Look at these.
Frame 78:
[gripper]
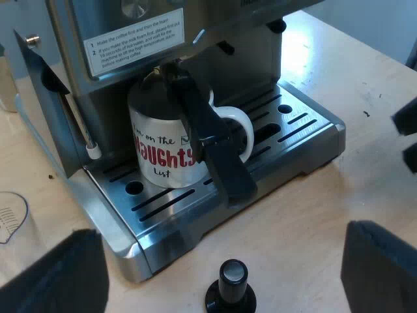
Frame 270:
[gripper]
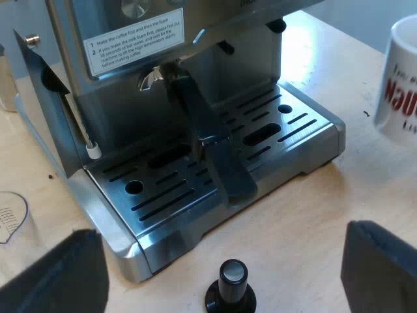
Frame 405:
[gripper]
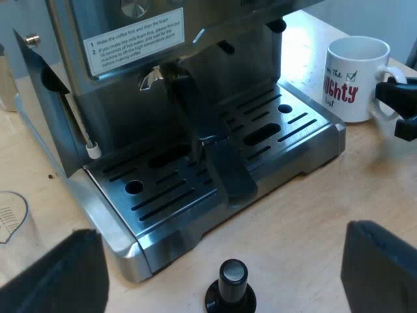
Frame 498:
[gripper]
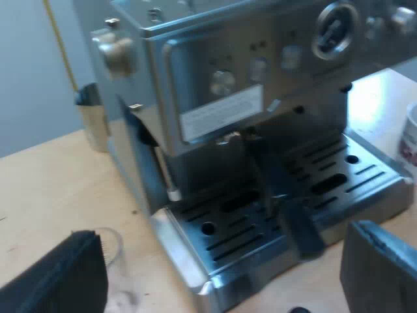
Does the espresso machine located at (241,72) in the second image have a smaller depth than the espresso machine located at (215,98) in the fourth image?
no
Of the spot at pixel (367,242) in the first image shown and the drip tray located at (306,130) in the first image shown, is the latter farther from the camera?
yes
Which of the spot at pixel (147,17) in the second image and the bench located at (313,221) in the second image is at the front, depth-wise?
the spot at pixel (147,17) in the second image
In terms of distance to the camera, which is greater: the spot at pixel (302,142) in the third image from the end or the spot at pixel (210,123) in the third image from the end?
the spot at pixel (302,142) in the third image from the end
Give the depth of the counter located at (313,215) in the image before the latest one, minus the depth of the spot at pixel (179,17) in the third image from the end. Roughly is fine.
209 millimetres
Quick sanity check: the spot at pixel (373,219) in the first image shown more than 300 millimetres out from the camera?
yes
